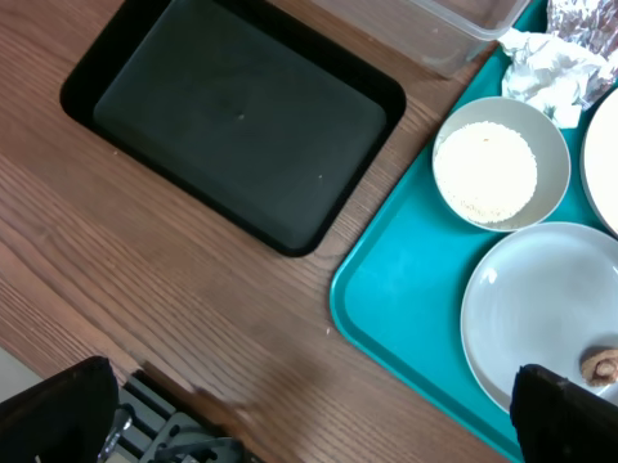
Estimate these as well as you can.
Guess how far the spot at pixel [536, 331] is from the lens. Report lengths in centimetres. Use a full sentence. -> The spot at pixel [536, 331] has a depth from the camera of 38.6 centimetres.
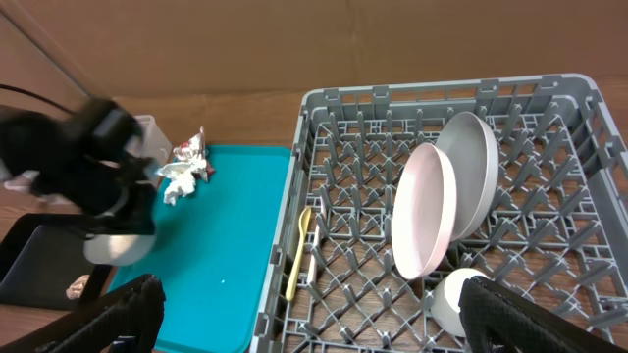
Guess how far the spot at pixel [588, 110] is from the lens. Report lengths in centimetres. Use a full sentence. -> The spot at pixel [588, 110] has a depth from the camera of 50.9 centimetres.
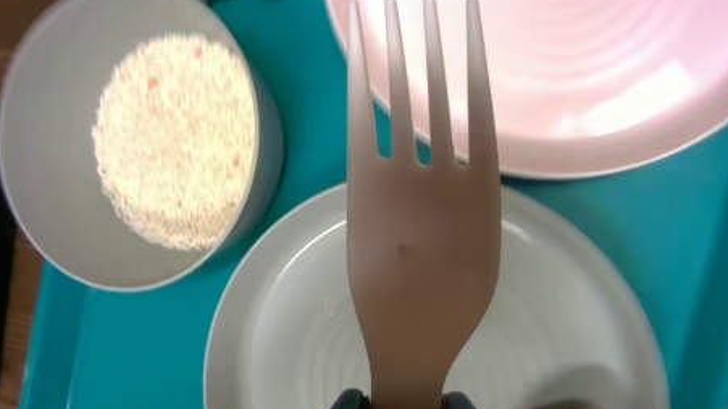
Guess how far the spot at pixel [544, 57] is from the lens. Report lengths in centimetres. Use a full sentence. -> The spot at pixel [544, 57] has a depth from the camera of 20.9 centimetres.
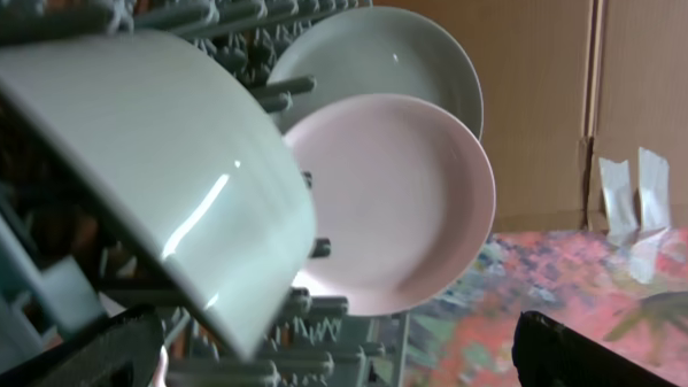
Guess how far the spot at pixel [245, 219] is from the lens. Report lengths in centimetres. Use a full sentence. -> The spot at pixel [245, 219] has a depth from the camera of 9.5 centimetres.
